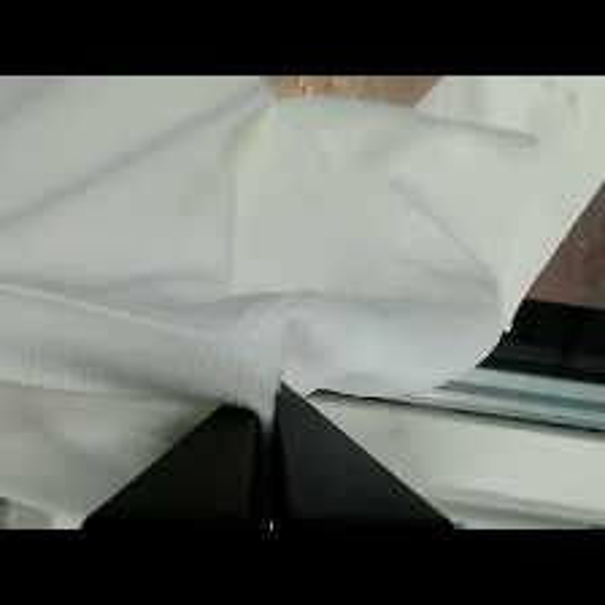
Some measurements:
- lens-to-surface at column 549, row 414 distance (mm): 494
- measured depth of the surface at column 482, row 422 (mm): 495
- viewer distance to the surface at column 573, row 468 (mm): 504
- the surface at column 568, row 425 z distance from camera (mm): 496
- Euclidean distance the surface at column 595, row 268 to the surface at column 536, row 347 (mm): 71
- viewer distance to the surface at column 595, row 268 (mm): 461
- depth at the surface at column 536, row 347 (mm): 482
